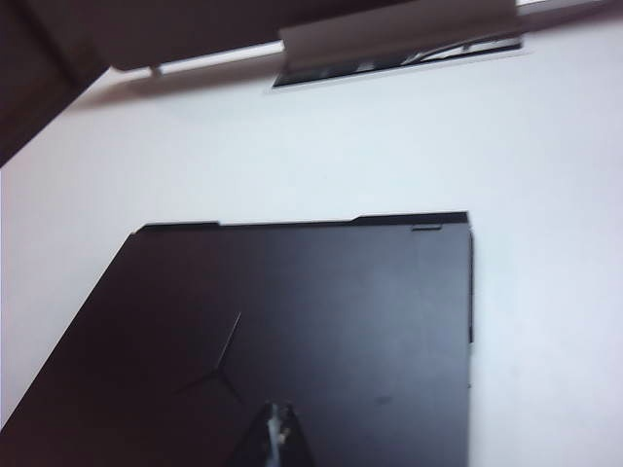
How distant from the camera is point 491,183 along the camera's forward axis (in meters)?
0.425

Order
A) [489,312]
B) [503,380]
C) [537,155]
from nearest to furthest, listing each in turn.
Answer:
[503,380], [489,312], [537,155]

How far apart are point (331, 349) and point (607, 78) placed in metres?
0.431

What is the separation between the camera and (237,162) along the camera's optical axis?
589 mm

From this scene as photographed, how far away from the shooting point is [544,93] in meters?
0.499

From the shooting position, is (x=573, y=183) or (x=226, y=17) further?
(x=226, y=17)

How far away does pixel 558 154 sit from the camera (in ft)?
1.395

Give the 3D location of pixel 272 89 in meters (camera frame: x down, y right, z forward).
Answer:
(-0.229, -0.072, 0.713)

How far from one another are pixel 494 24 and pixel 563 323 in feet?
1.648

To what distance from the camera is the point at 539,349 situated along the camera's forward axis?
0.300m

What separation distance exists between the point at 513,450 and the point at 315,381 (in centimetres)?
12.8

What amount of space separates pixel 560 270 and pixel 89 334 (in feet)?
1.330

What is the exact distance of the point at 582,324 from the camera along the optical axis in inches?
11.96

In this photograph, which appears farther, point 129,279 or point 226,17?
point 226,17

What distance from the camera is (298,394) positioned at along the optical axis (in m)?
0.305

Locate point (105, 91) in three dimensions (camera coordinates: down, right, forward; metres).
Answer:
(-0.297, -0.448, 0.943)

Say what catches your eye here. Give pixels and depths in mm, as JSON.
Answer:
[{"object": "lid", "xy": [322, 332], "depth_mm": 335}]

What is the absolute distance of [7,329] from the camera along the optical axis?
0.482 metres
